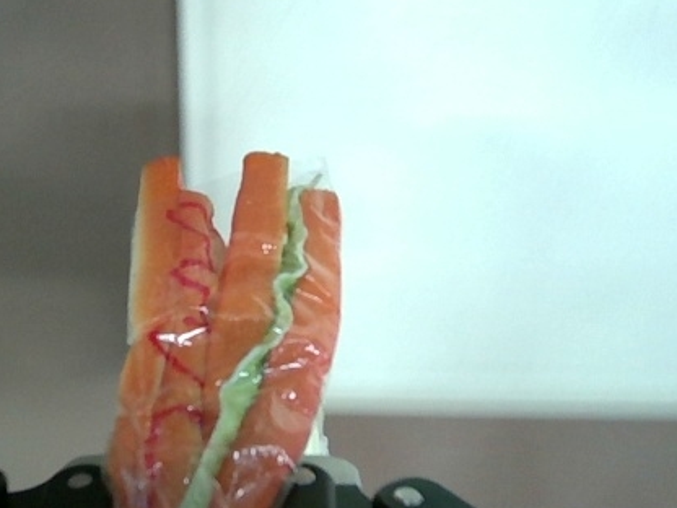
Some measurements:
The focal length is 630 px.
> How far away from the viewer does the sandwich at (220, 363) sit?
4.7in from the camera.
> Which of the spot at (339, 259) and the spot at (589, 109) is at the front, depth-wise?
It looks like the spot at (339, 259) is nearer.
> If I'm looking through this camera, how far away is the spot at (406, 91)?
Approximately 11.6in.
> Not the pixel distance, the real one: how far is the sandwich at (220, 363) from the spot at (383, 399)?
approx 10.8in
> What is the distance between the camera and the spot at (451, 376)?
That's 14.8in.
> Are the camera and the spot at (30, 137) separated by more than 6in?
Yes
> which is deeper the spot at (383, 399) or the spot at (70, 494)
The spot at (383, 399) is further.
